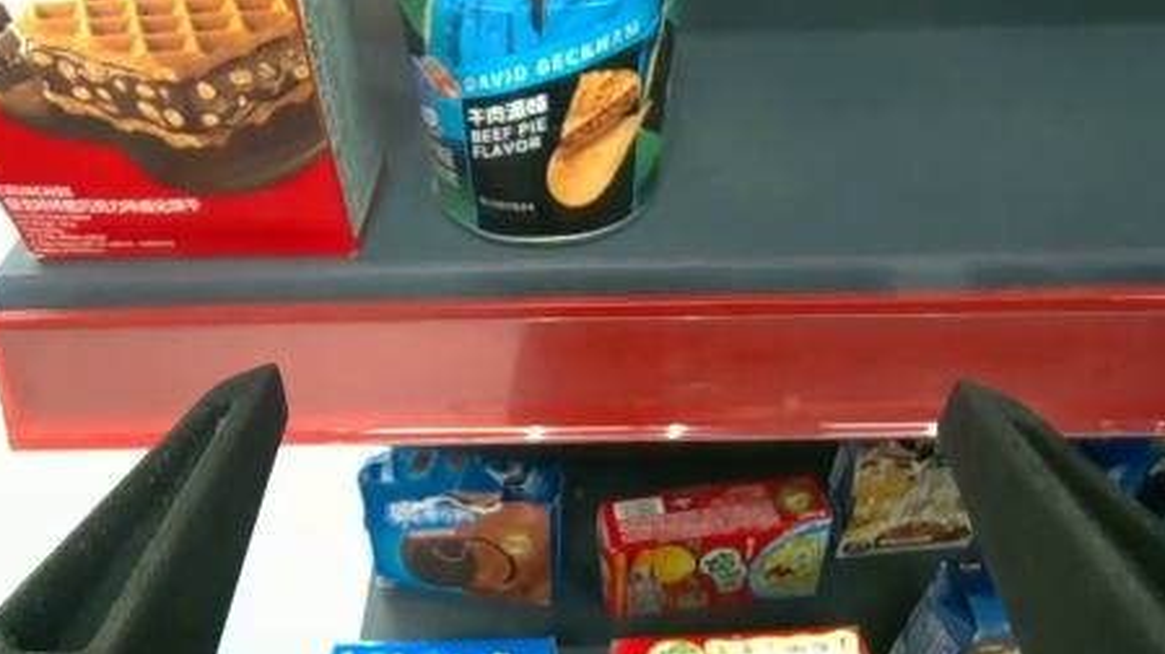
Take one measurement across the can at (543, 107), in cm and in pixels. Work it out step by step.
Real span ≈ 5.9 cm
Edges: (421, 107), (660, 107)
Span in the image = 660 - 421 = 239 px
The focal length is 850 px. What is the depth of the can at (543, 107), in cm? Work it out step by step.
Depth = focal length · real span / span in the image = 850 · 5.9 / 239 = 21.0 cm
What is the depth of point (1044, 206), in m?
0.23
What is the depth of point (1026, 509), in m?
0.10
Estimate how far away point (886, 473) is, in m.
0.54
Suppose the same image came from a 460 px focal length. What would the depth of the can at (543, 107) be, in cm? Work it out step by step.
Depth = focal length · real span / span in the image = 460 · 5.9 / 239 = 11.4 cm
